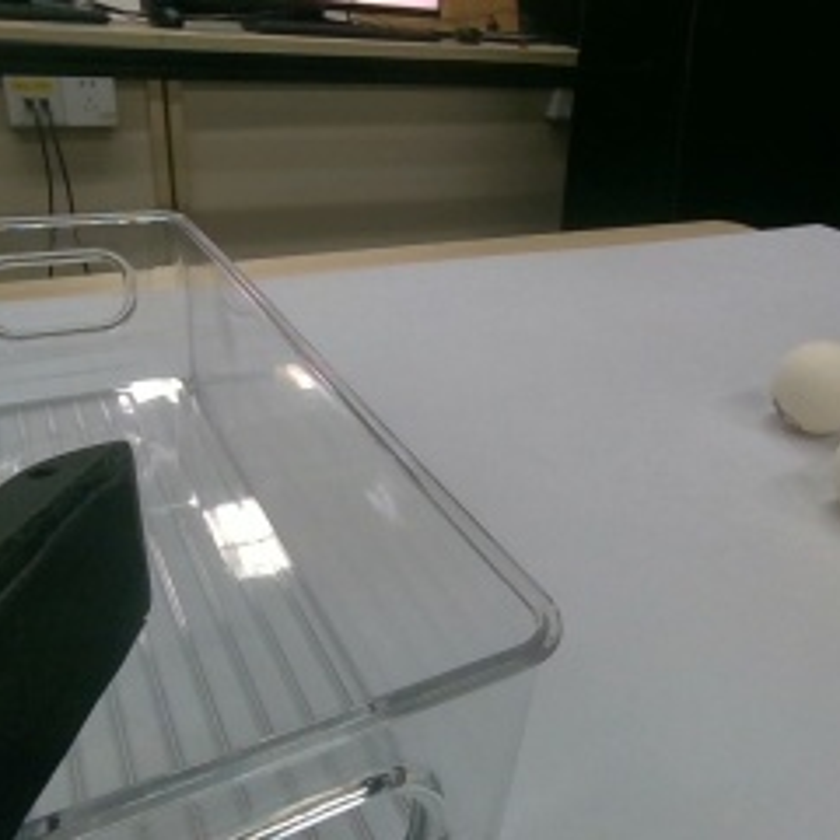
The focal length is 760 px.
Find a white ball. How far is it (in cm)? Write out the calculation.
Location: (824, 376)
Opposite edges: (820, 341), (820, 432)
Size in pixels = 432 - 341 = 91 px
True size ≈ 3.8 cm
Distance from the camera = focal length * true size / size in pixels = 760 * 3.8 / 91 = 31.7 cm
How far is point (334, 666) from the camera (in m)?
0.19
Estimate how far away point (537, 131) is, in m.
1.75
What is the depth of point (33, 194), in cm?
131.6
